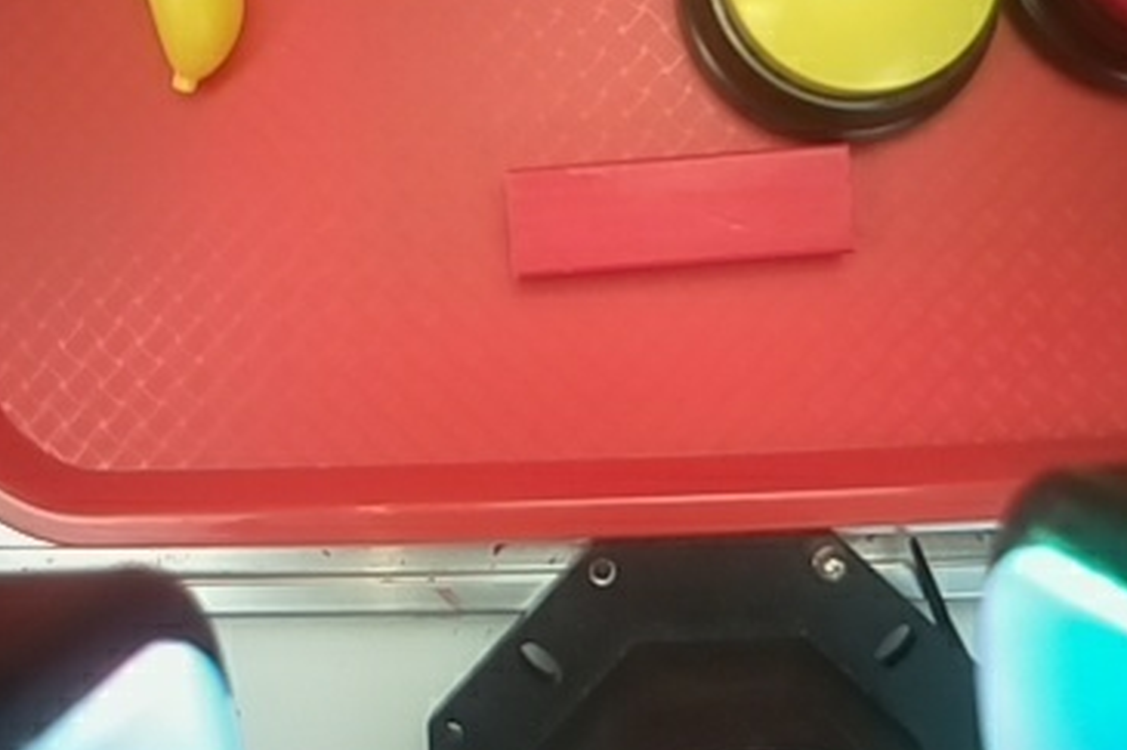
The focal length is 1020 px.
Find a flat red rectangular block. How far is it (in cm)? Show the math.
Pixel: (677, 211)
Edges: (509, 225), (854, 200)
Size in pixels = sqrt((854 - 509)^2 + (225 - 200)^2) = 346 px
Actual size: about 9.7 cm
Distance = focal length * actual size / size in pixels = 1020 * 9.7 / 346 = 28.6 cm
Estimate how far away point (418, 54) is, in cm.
29.7
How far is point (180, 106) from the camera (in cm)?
29.6
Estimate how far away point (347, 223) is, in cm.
29.6
